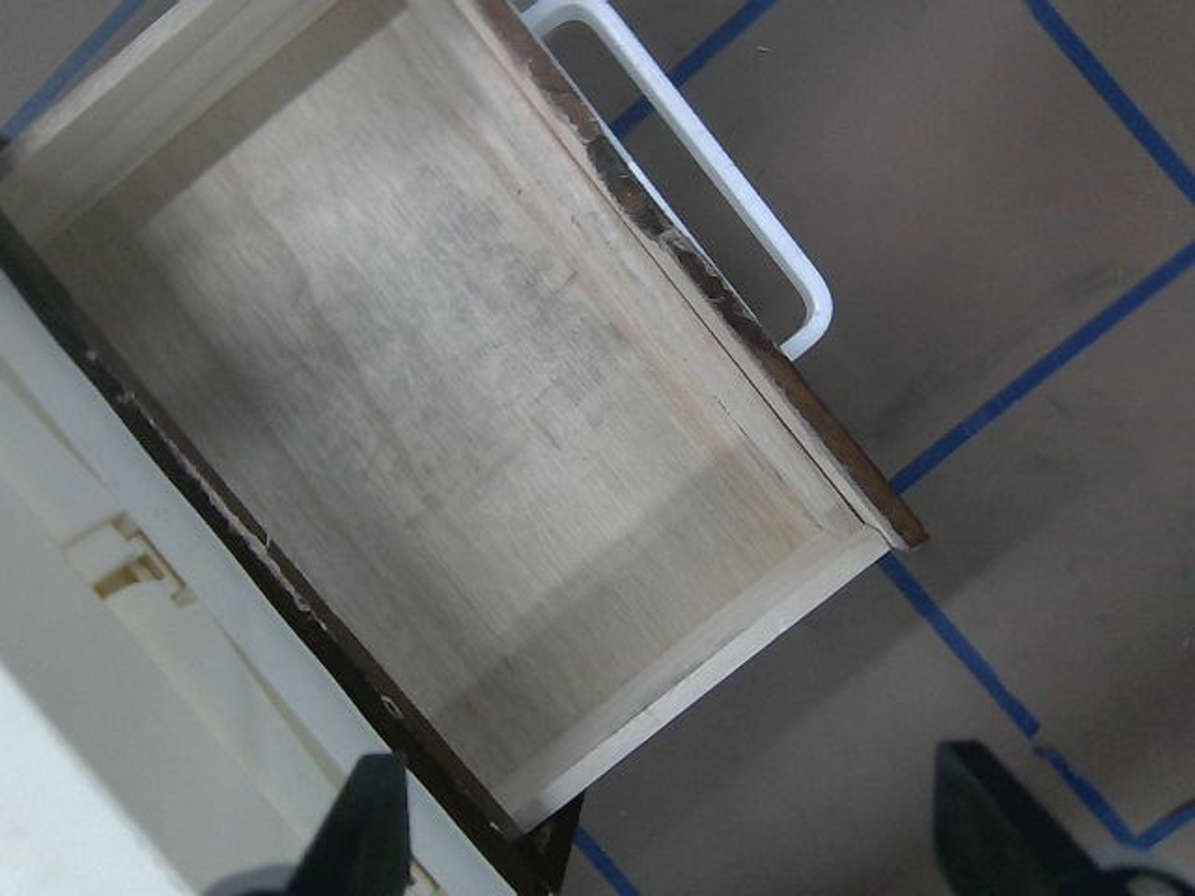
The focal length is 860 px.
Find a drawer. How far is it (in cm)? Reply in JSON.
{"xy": [342, 243], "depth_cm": 36.5}
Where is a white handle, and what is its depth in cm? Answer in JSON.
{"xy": [658, 92], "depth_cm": 33.0}
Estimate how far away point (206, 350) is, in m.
0.37
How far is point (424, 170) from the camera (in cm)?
36.1
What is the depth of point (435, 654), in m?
0.37
